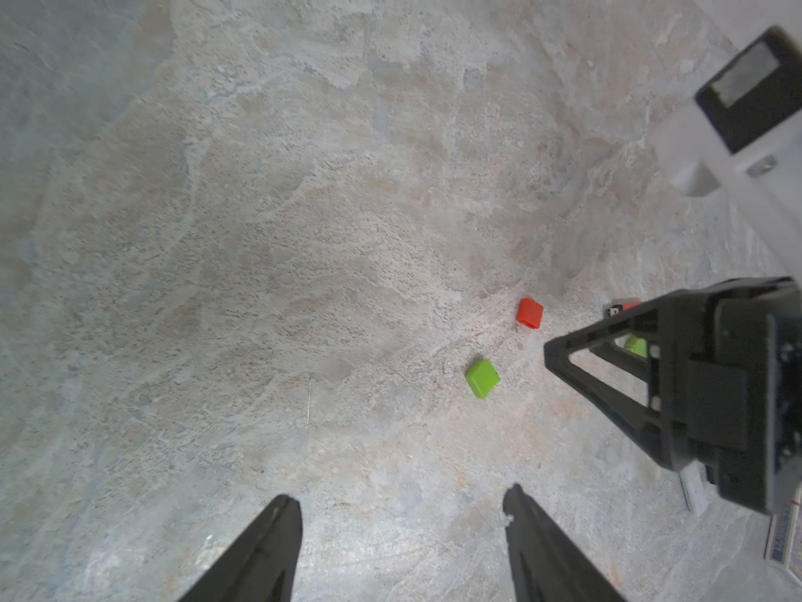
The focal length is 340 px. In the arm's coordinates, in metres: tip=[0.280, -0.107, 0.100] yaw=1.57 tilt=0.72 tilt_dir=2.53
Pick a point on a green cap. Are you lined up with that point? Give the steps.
Green cap: pixel (482, 377)
Going straight down, the gripper lands at: (329, 438)
Gap right in the picture ≈ 0.092 m
Gap up in the picture ≈ 0.026 m
Picture right, in the arm's axes = (cos(yaw), sin(yaw)) = (cos(1.57), sin(1.57)) = (0.001, 1.000)
Picture up, in the arm's axes = (-sin(yaw), cos(yaw)) = (-1.000, 0.001)
Move = gap right * picture right + gap up * picture up = 0.092 * (0.001, 1.000) + 0.026 * (-1.000, 0.001) = (-0.026, 0.092) m
Target = tip + move = (0.280, -0.107) + (-0.026, 0.092) = (0.254, -0.015) m
Distance to move = sqrt((-0.026)^2 + 0.092^2) = 0.096 m
Lined up (within 0.02 m)? 0.096 >= 0.02, so no
